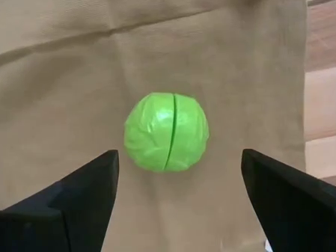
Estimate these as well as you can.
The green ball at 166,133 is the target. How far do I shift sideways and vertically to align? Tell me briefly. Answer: The offset is 7 mm to the left and 3 mm up.
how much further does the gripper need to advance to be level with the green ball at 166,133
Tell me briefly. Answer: The green ball at 166,133: 22 mm.
